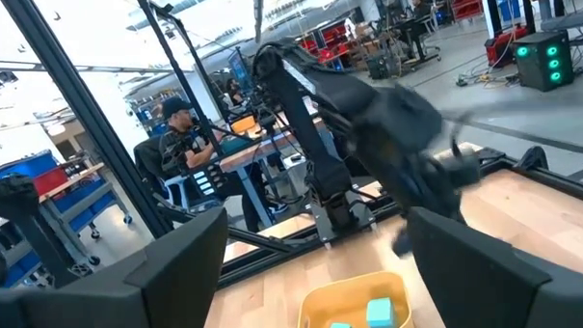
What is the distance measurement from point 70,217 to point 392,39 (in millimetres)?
5491

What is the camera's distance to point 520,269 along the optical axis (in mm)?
63

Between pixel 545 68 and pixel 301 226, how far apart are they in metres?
3.319

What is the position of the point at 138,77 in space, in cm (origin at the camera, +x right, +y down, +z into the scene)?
(-218.1, -122.8, 441.5)

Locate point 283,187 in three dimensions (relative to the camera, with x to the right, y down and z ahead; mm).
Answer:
(-62, 191, 2528)

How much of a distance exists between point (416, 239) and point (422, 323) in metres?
0.396

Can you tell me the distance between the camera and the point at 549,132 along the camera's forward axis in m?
2.222

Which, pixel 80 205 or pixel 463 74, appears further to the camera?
pixel 463 74

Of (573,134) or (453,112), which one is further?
(453,112)

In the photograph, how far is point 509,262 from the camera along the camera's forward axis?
6.6cm

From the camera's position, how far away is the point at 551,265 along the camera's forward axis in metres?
0.065

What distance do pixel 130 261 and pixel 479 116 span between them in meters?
3.467

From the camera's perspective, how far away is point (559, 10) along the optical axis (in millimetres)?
3077

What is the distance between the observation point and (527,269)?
6.3cm

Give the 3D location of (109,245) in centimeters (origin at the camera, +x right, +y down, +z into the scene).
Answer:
(-221.2, 99.0, 375.4)

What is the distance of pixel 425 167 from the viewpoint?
367 millimetres

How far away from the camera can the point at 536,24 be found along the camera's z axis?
345.2 centimetres

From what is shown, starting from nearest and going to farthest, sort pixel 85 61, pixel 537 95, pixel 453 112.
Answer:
pixel 537 95, pixel 453 112, pixel 85 61

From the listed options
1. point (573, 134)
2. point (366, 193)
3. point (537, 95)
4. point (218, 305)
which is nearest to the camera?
point (218, 305)

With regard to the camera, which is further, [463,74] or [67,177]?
[463,74]

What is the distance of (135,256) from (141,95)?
16.376 feet

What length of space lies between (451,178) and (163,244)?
36.9 centimetres

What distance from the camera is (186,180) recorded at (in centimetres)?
203.1
